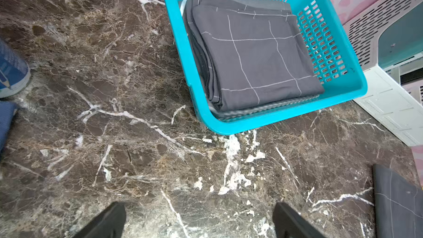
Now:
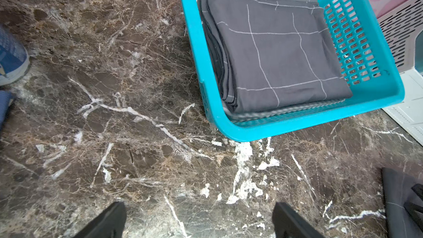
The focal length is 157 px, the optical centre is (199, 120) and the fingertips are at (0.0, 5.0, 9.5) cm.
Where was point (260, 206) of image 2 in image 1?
[249, 195]
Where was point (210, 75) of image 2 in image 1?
[196, 79]
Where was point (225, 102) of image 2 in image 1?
[212, 102]
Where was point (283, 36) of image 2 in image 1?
[262, 41]
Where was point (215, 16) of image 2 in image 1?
[199, 26]
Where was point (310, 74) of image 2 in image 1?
[286, 74]
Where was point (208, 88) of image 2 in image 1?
[195, 91]
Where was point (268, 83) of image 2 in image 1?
[249, 84]
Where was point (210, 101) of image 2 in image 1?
[197, 102]
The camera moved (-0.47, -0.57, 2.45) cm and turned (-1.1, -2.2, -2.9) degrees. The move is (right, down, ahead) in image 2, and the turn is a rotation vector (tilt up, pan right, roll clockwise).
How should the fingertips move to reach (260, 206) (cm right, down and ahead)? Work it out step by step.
Match in image 1: (249, 195)
Lens distortion: small
Corrected for the turn = (249, 195) rotated by (1.1, 2.2, 2.9) degrees = (251, 195)
Disparity in y = 195 - 206 = -11 px
Pixels from centre = 195 - 120 = 75 px
Depth = (focal length · move down - pixels from centre · move ahead) / disparity = (157 · (-0.57) - 75 · 2.45) / (-11) = (-89.49 - 183.75) / (-11) = -273.24 / (-11) = 24.8 cm
Right of the camera ≈ 9.6 cm
Down from the camera ≈ 12.6 cm
From the fingertips = (right, down, depth) - fingertips = (9.6, 12.6, 24.8) - (0.0, 5.0, 9.5) = (9.6, 7.6, 15.3) cm
Between the fingers? no
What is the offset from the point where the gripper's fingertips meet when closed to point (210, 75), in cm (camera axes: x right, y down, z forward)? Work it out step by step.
Match in image 1: (196, 79)
Lens distortion: small
Corrected for the turn = (196, 79) rotated by (1.1, 2.2, 2.9) degrees = (204, 76)
Disparity in x = 204 - 210 = -6 px, too small to triangulate
Depth by eye ≈ 15.2 cm
Right of the camera ≈ 1.0 cm
Down from the camera ≈ -4.1 cm
From the fingertips = (right, down, depth) - fingertips = (1.0, -4.1, 15.2) - (0.0, 5.0, 9.5) = (1.0, -9.1, 5.7) cm
Between the fingers? no
